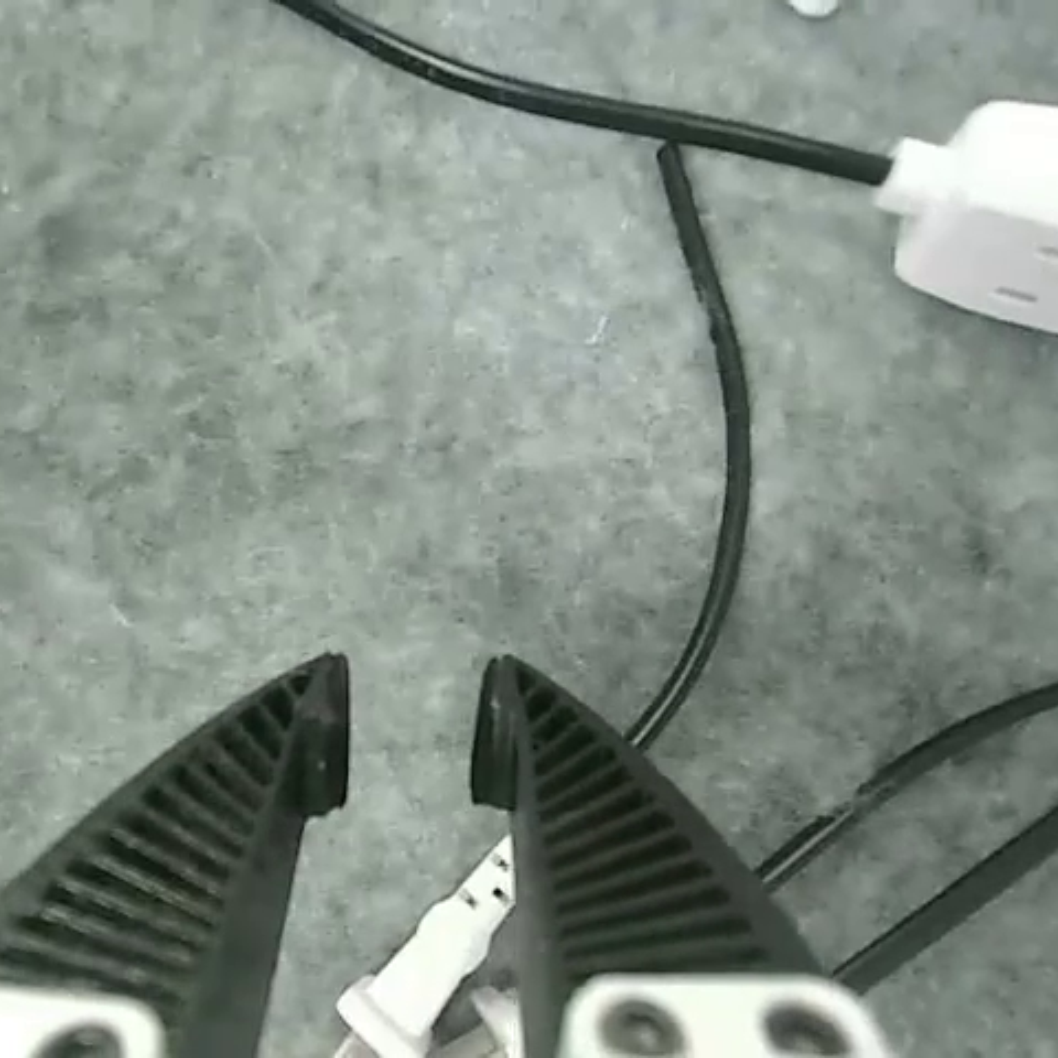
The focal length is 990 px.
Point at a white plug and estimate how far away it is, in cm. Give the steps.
Pixel: (1006, 208)
Opposite edges: (996, 104), (996, 316)
Span in the image = 316 - 104 = 212 px
Physical span ≈ 3.4 cm
Distance from the camera = focal length × physical span / span in the image = 990 × 3.4 / 212 = 15.9 cm
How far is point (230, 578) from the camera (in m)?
0.170
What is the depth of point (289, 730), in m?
0.110
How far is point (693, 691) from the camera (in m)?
0.166
